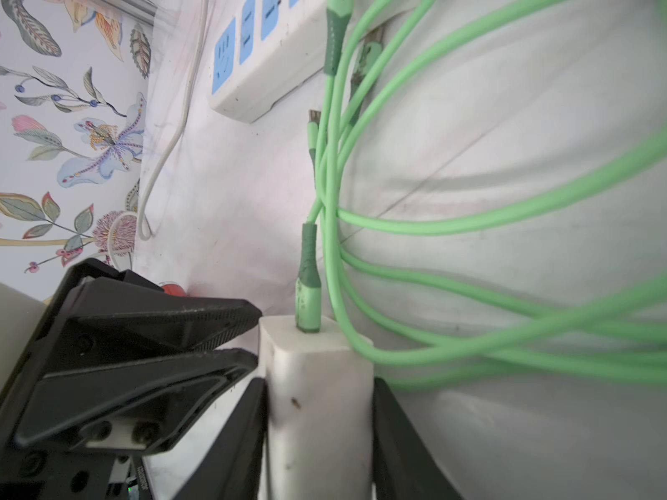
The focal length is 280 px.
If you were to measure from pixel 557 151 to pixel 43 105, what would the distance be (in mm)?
759

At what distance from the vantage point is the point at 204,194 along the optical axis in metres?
0.253

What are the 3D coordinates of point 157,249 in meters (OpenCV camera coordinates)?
(-0.253, -0.001, 0.387)

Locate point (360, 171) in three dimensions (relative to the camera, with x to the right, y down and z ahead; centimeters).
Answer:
(1.0, -3.0, 11.3)

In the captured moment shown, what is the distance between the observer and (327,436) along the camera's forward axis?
77mm

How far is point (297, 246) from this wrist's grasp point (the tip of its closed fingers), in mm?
71

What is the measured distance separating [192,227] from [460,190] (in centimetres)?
26.2

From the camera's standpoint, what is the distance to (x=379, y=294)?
0.107 metres

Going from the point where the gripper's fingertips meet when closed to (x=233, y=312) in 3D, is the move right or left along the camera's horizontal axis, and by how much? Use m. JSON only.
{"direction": "left", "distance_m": 0.039}

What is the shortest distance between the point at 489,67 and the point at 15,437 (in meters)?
0.181

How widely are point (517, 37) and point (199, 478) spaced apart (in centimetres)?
12.4

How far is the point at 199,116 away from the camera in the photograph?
0.278 metres

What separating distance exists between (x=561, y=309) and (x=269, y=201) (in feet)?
0.465

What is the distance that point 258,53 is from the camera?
0.136m

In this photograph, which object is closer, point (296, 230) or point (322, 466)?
point (322, 466)

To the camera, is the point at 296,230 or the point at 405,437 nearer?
the point at 405,437

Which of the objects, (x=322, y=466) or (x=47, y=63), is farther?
(x=47, y=63)

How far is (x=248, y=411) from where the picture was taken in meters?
0.079

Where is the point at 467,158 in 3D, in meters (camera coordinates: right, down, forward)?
(0.039, -0.025, 0.082)

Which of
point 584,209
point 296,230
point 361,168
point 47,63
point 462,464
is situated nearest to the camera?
point 584,209

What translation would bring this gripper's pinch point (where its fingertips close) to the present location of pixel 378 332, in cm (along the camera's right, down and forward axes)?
(2.1, -1.9, 1.0)

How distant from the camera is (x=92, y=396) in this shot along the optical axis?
0.097 m

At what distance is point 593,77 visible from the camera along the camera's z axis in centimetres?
6.4

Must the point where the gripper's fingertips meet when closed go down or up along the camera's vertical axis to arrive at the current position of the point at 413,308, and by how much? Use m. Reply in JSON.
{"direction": "up", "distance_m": 0.029}

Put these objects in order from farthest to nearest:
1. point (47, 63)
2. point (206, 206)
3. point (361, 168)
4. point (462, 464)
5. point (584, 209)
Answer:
point (47, 63) → point (206, 206) → point (361, 168) → point (462, 464) → point (584, 209)

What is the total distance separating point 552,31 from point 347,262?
85 millimetres

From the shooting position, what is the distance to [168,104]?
38.4 centimetres
